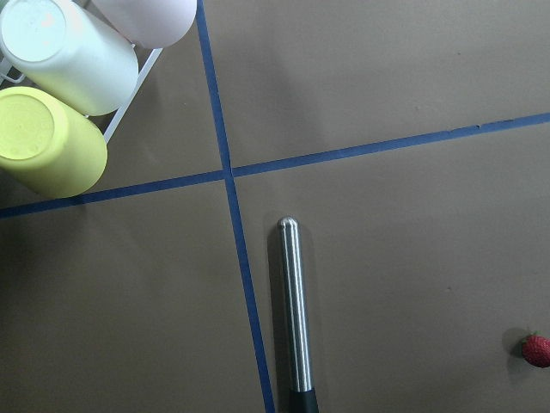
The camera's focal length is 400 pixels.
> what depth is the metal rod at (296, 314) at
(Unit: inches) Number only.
15.8
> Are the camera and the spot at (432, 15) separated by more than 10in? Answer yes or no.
Yes.
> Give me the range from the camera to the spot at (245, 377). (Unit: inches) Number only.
16.4
